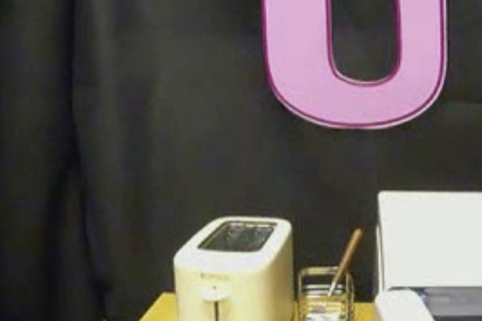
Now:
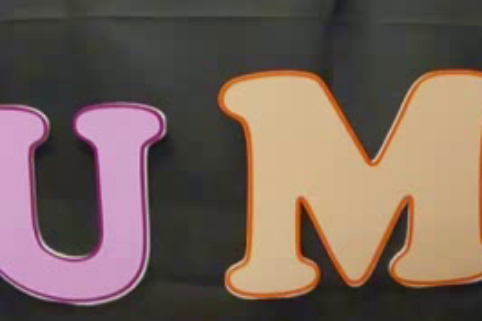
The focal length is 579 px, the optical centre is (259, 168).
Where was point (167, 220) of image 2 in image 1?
[460, 44]
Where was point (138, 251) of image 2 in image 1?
[435, 71]
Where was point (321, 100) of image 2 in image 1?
out of view
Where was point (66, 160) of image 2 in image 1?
out of view
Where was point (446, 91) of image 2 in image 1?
out of view
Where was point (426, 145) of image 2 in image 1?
out of view
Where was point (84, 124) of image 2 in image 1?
out of view
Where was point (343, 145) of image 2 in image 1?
out of view
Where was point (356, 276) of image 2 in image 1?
out of view
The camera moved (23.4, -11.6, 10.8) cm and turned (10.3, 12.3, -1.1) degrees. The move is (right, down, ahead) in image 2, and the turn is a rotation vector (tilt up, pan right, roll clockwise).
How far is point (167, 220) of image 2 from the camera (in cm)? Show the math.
In image 1: (460, 44)
Lens distortion: too large to triangulate
Depth ≈ 71.7 cm
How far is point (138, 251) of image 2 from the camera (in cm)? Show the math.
In image 1: (435, 71)
Lens distortion: too large to triangulate
Depth ≈ 72.3 cm
